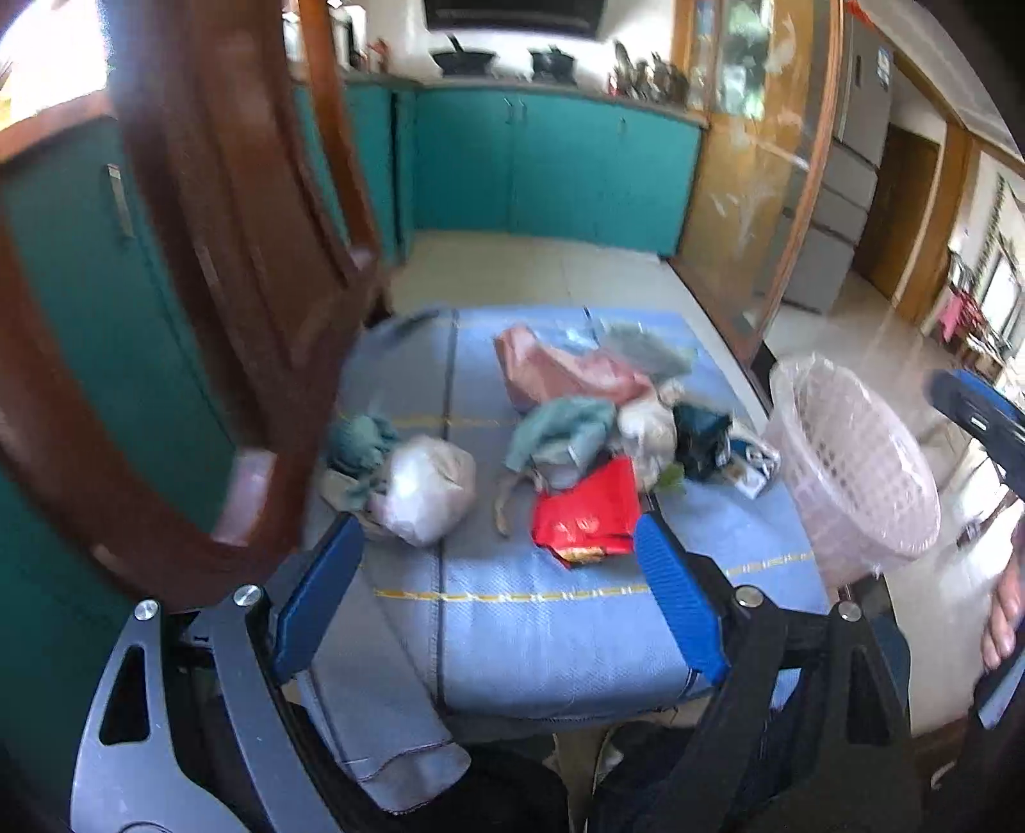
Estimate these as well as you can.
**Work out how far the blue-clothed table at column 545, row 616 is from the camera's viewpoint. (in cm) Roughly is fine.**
22 centimetres, roughly.

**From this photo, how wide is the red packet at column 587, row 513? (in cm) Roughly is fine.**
It measures about 7 centimetres.

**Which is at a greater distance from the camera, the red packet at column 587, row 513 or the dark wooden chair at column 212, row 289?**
Farther: the red packet

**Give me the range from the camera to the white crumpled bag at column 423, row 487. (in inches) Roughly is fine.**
The camera is 8 inches from the white crumpled bag at column 423, row 487.

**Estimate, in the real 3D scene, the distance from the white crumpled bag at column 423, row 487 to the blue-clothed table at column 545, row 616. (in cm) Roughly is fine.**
approx 11 centimetres

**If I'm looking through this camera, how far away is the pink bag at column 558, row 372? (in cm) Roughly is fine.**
I'd say 27 centimetres.

